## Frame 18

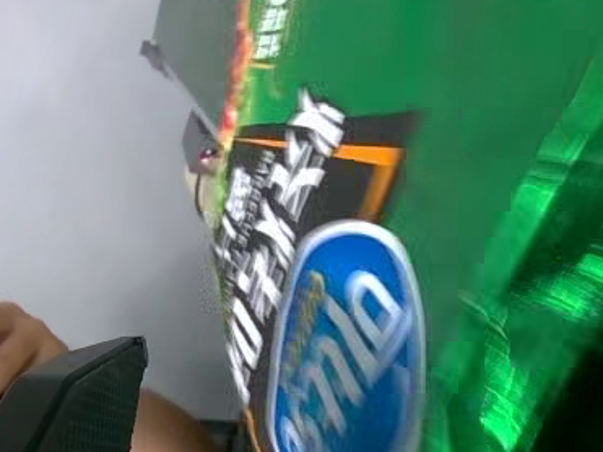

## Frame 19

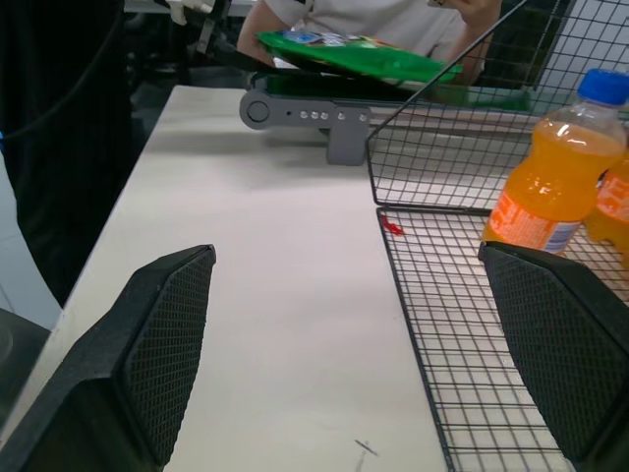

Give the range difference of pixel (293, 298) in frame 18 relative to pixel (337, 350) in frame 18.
approx. 0.020 m
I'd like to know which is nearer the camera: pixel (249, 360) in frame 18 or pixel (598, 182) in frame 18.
pixel (598, 182) in frame 18
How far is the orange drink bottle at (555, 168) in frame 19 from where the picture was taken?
approx. 0.266 m
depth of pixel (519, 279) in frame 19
approx. 0.085 m
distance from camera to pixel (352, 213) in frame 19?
approx. 0.372 m
